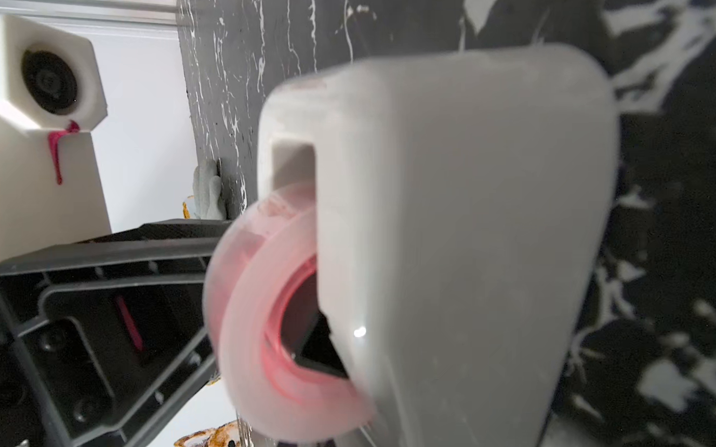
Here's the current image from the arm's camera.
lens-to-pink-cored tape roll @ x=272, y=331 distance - 60 millimeters.
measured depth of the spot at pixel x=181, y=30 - 453 millimeters.
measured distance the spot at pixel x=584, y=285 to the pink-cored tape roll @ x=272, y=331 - 58 millimeters.
